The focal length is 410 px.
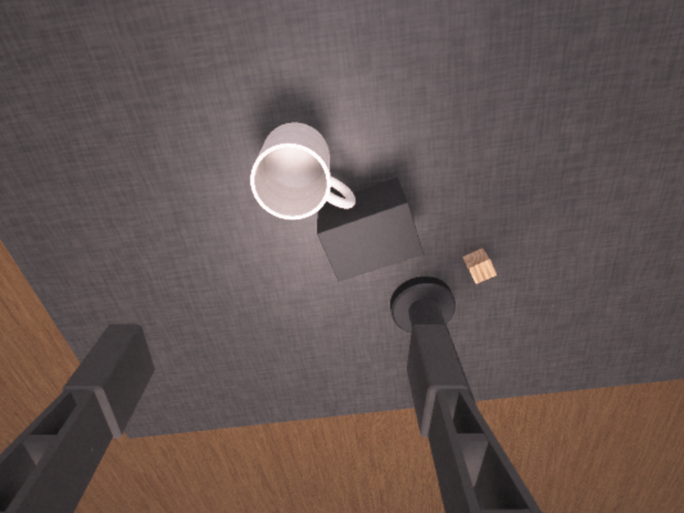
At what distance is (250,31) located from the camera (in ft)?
1.328

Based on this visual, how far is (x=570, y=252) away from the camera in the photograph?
552 mm

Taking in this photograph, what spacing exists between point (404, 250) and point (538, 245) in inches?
8.33

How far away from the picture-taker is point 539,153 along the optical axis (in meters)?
0.480

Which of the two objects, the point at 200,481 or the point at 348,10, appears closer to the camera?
the point at 348,10

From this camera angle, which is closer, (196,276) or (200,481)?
(196,276)

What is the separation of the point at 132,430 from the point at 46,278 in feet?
1.062

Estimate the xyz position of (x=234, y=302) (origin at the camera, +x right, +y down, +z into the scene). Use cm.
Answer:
(-15.3, 6.4, 57.5)

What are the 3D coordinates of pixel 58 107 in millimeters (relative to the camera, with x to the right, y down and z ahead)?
(-304, -160, 434)

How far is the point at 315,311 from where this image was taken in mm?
588

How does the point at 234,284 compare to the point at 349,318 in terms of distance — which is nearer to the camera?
the point at 234,284

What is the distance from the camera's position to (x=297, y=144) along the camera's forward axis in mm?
381

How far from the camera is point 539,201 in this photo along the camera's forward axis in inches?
20.15

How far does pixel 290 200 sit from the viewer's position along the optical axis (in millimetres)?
451

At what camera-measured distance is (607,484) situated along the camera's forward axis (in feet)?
6.765

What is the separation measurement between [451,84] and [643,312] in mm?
460

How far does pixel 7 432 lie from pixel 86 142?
1906mm
